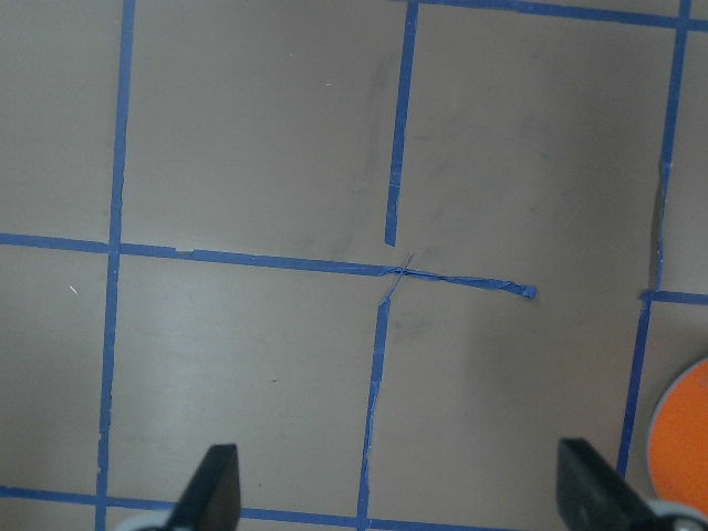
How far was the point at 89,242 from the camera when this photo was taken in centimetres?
45.5

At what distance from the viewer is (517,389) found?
1.541 ft

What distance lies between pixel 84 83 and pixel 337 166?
0.231 meters

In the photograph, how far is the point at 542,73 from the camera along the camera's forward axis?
44.5 centimetres

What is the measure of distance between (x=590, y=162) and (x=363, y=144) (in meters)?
0.201

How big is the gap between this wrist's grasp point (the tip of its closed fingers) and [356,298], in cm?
30.3

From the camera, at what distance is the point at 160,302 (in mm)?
461

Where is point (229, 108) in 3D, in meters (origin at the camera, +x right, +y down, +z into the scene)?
(-0.109, -0.138, 0.446)

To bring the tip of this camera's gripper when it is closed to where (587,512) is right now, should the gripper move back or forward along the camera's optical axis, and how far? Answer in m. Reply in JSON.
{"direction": "back", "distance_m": 0.035}

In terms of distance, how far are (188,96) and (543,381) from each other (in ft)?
1.330

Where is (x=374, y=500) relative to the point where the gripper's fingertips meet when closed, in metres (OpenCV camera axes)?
(0.006, 0.159, 0.318)

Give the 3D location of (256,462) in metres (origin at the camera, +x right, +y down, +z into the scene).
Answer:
(-0.092, 0.180, 0.474)

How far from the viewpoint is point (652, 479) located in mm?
468

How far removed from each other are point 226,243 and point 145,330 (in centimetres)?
10.8

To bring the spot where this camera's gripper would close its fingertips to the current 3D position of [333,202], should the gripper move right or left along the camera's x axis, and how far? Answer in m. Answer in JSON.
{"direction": "left", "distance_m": 0.032}

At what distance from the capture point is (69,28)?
43.9cm

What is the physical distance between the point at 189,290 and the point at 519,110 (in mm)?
332

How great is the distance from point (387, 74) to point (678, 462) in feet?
1.430

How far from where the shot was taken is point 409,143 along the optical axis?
0.450 metres

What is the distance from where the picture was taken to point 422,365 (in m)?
0.467

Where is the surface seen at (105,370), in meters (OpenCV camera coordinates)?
(-0.227, 0.093, 0.466)

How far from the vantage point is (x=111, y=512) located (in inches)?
18.80
